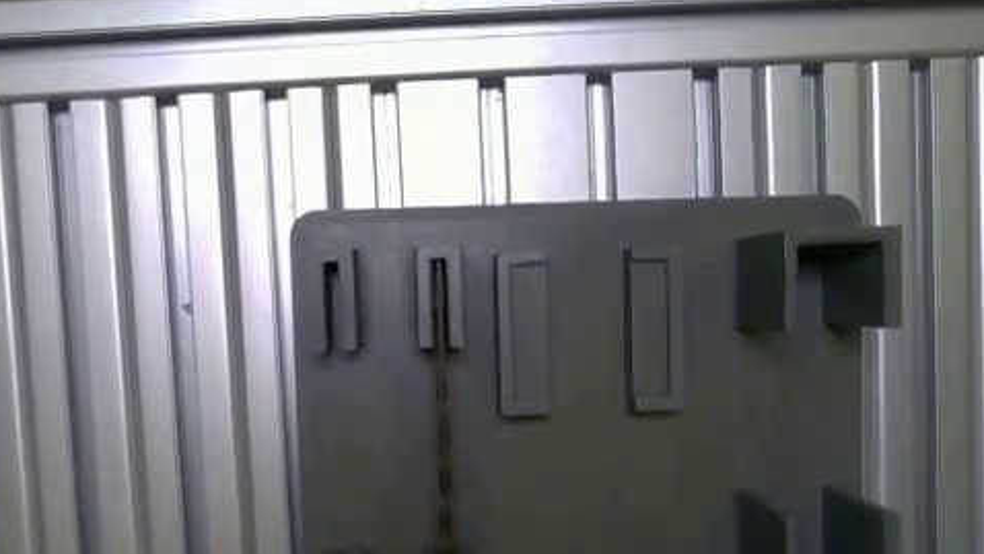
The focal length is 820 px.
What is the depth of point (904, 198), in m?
0.30
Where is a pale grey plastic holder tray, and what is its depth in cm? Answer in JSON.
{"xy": [653, 359], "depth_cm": 28.7}
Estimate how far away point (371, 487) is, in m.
0.30
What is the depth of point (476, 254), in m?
0.29
